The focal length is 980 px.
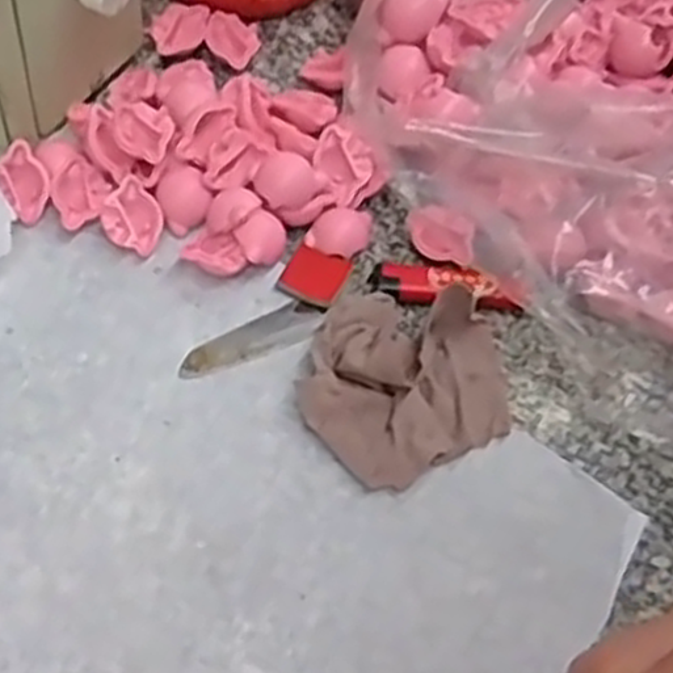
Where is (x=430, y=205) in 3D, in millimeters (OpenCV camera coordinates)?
(46, -64, 506)

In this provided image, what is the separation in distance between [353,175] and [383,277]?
2.17 inches

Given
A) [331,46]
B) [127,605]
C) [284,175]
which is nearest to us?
[127,605]

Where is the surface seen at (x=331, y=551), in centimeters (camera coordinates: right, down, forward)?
(-0.2, 9.2, 41.4)

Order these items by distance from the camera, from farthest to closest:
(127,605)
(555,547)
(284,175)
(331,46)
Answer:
(331,46), (284,175), (555,547), (127,605)

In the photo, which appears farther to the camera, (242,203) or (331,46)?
(331,46)

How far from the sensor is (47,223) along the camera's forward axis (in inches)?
18.71

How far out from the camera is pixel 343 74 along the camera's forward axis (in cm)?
52.5

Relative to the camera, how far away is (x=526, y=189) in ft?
1.637

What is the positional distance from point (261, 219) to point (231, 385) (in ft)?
0.268

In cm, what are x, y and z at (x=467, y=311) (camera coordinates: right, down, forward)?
(5.9, -1.0, 46.3)

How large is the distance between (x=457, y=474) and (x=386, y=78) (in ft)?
0.696

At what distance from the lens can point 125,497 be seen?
1.356 feet

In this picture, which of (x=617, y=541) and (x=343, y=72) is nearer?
(x=617, y=541)

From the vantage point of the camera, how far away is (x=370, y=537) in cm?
42.0

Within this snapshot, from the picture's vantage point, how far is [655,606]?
42.6 centimetres

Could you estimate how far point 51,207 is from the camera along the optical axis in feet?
1.560

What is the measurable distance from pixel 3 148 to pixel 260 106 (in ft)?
0.429

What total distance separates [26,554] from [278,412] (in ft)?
0.422

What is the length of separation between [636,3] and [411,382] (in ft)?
0.934

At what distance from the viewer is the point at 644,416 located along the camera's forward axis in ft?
1.558

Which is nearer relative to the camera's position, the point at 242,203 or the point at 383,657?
the point at 383,657

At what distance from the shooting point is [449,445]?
431 mm
